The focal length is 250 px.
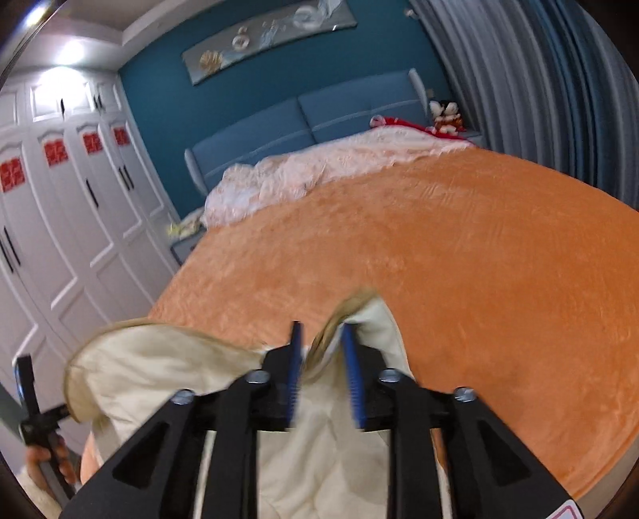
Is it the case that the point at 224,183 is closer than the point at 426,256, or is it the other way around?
the point at 426,256

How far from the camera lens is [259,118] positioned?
158.7 cm

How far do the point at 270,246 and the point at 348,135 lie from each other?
1200 millimetres

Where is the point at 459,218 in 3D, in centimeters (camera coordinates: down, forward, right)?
(-13.7, 59.3, 37.4)

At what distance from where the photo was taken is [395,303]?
1.434 ft

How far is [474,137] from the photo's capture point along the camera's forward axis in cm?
147.1

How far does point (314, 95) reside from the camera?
1.527 meters

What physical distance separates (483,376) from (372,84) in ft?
6.509

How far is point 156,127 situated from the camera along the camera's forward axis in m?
1.573

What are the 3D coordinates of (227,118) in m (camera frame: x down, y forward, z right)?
(-1.199, 1.614, -0.756)

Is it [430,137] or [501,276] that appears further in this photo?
[430,137]

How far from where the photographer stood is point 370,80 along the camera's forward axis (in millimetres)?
1474

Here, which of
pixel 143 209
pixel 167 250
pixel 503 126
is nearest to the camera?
pixel 503 126

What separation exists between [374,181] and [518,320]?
984mm

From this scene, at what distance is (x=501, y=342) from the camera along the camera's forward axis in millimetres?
279

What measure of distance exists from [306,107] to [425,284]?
168.7 cm

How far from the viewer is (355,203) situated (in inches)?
37.28
